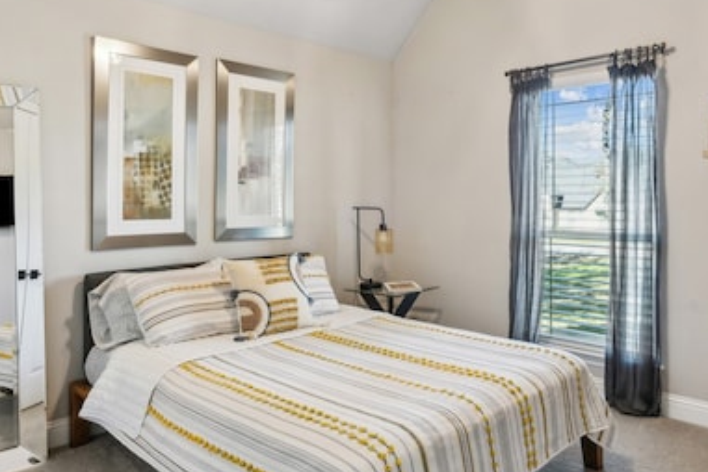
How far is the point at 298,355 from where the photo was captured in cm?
275

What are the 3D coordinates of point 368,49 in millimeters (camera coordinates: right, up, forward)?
(129, 1511, 4511)

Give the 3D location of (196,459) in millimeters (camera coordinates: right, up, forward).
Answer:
(-560, -801, 2199)

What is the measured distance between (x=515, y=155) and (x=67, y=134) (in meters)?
2.71

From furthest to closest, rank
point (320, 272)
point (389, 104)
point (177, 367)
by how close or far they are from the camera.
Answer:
point (389, 104)
point (320, 272)
point (177, 367)

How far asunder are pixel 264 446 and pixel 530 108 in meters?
2.79

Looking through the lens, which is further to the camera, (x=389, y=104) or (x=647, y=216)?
(x=389, y=104)

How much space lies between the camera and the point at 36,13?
9.97 ft

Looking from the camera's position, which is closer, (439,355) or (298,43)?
(439,355)

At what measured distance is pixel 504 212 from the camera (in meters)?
3.99

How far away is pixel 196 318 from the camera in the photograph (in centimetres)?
308

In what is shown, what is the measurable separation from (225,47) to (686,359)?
342 centimetres

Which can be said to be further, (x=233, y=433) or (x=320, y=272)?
(x=320, y=272)

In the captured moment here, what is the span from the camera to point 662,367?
325cm

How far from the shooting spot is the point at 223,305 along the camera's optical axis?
126 inches

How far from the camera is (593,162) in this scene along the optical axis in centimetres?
352

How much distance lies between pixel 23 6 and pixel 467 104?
2804mm

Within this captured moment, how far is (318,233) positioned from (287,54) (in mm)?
1335

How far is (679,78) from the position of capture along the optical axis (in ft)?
10.1

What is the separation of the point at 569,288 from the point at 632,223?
0.65 m

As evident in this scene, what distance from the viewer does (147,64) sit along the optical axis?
11.2ft

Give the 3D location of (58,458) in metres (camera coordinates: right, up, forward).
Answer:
(-1.47, -1.10, 3.11)

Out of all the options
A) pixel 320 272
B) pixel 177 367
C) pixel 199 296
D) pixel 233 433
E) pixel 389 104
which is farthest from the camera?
pixel 389 104
